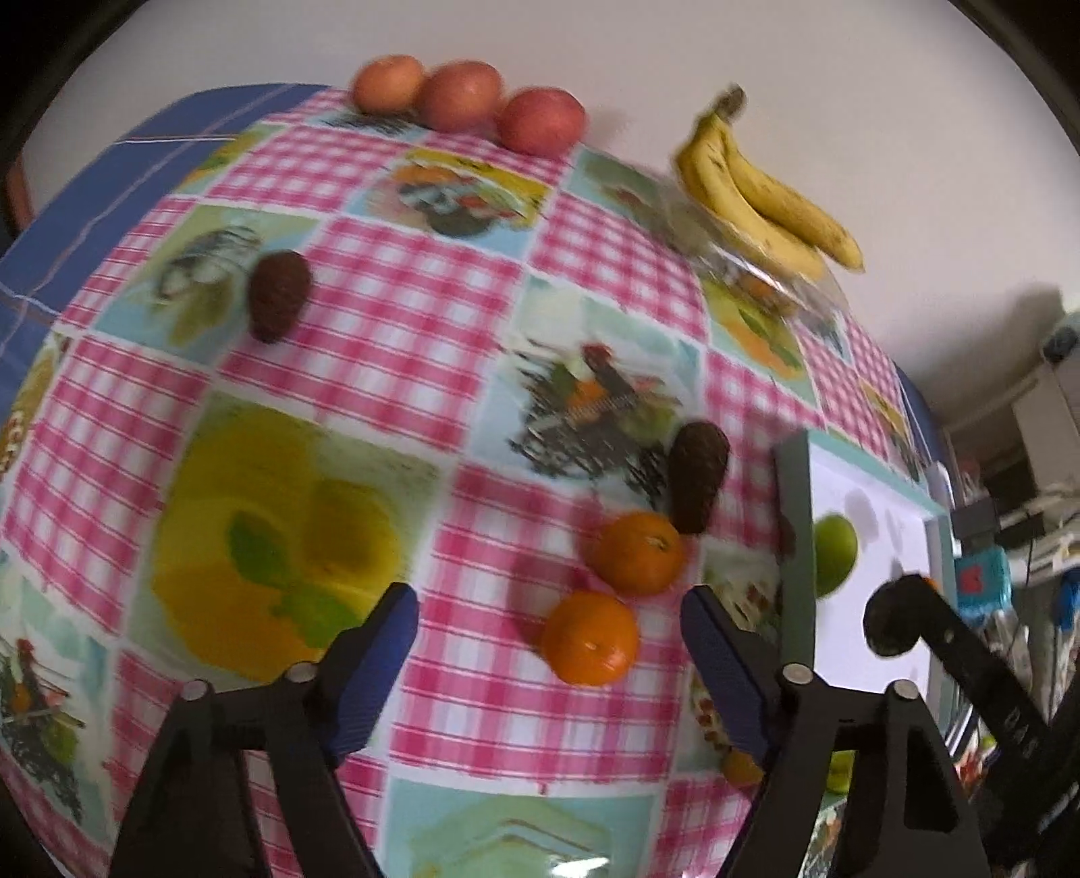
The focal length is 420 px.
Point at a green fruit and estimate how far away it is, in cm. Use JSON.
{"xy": [834, 535], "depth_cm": 18.6}
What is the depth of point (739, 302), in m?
0.292
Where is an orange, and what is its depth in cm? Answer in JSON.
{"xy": [590, 638], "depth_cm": 13.2}
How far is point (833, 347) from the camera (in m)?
0.353
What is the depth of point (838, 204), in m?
0.298
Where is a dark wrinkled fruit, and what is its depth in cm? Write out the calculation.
Position in the image: (699, 452)
Edge pixels: (686, 534), (704, 421)
Span in the image = √((704 - 686)² + (534 - 421)²) = 114 px
True span ≈ 5.3 cm
Depth = focal length · true span / span in the image = 420 · 5.3 / 114 = 19.5 cm
